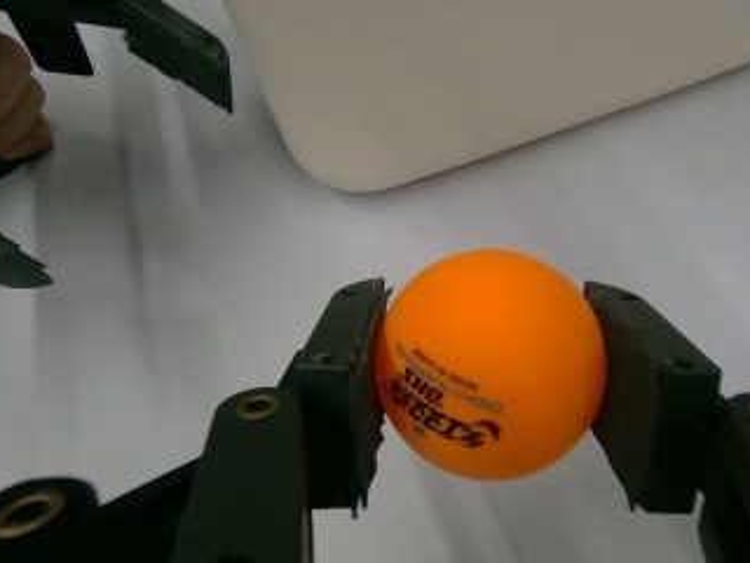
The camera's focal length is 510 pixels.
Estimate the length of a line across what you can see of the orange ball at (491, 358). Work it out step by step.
True size: about 3.2 cm
Edge pixels: (491, 249), (491, 479)
Size in pixels = 479 - 249 = 230 px
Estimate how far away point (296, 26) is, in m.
0.141
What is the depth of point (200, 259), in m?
0.202
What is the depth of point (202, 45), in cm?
15.9
